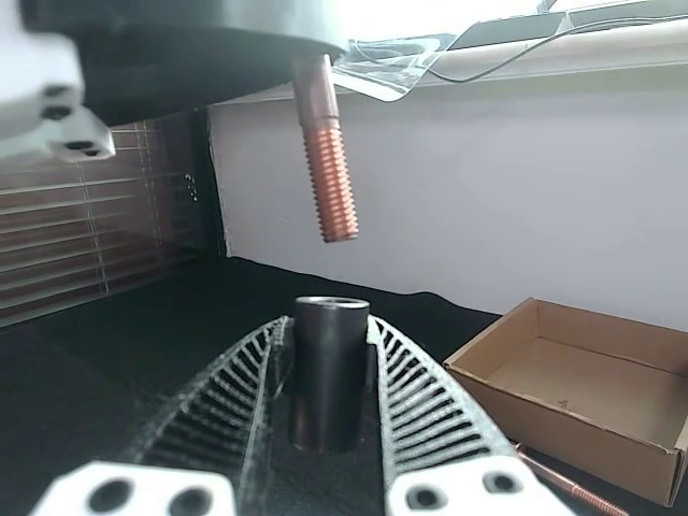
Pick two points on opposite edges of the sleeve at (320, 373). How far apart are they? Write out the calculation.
Actual size ≈ 2.0 cm
Opposite edges: (292, 372), (366, 377)
Apparent size = √((366 − 292)² + (377 − 372)²) = 74 px
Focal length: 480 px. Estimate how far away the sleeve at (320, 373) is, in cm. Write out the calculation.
Distance = focal length × actual size ÷ apparent size = 480 × 2.0 ÷ 74 = 13.0 cm
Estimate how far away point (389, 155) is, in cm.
55.2
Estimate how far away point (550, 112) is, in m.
0.436
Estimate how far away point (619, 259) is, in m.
0.435
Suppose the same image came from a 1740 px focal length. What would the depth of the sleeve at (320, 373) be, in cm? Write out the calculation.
Distance = focal length × actual size ÷ apparent size = 1740 × 2.0 ÷ 74 = 47.0 cm
